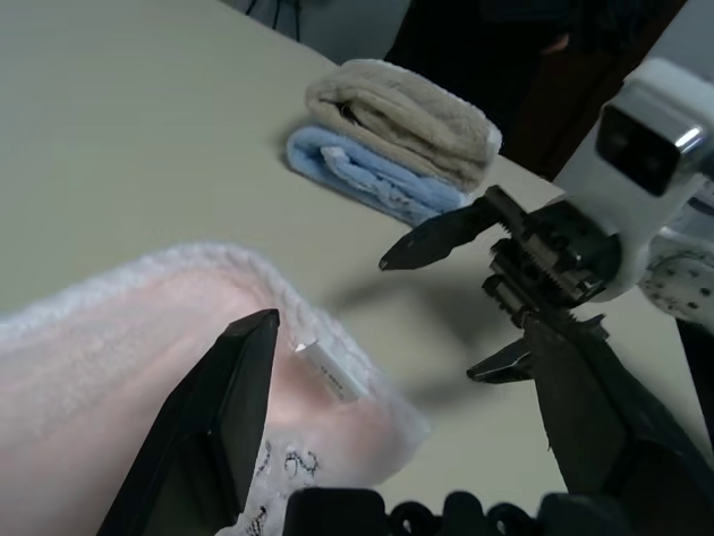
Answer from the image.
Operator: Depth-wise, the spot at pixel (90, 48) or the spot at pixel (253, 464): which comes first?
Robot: spot at pixel (253, 464)
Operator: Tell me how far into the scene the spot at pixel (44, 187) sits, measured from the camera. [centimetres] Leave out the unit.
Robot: 27.3
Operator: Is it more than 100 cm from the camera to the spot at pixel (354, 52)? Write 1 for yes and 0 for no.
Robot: 1
